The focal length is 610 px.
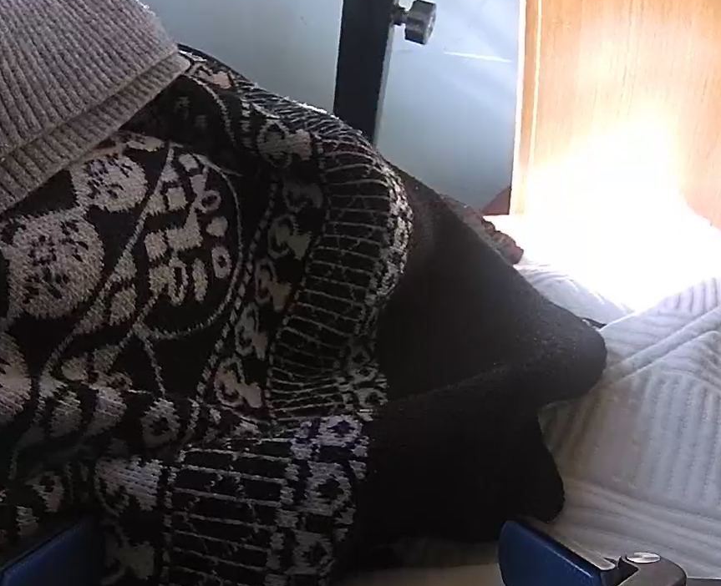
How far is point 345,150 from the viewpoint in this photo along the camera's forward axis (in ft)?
0.716

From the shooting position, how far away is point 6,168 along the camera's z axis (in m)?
0.126

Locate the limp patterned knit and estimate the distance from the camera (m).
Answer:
(67,306), 0.130 m

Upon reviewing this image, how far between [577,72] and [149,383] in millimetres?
326

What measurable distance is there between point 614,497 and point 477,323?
74mm

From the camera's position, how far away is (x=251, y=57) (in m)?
1.112

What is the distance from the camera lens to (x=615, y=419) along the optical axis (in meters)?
0.190

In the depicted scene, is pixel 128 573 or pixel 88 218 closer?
pixel 128 573

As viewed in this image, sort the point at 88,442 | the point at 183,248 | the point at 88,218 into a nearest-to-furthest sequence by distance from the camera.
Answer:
1. the point at 88,442
2. the point at 88,218
3. the point at 183,248

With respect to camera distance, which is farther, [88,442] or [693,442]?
[693,442]

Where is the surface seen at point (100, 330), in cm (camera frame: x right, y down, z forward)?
(-6.1, 0.8, 13.8)

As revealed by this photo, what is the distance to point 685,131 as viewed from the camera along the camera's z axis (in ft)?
1.170

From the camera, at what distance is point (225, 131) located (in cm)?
20.8

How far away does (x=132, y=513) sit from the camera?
0.120m

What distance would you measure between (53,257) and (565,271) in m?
0.219

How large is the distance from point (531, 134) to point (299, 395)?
29.2 cm

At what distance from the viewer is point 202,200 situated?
18.6 cm

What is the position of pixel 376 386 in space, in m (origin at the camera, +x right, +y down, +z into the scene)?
(0.005, 0.030, 0.199)
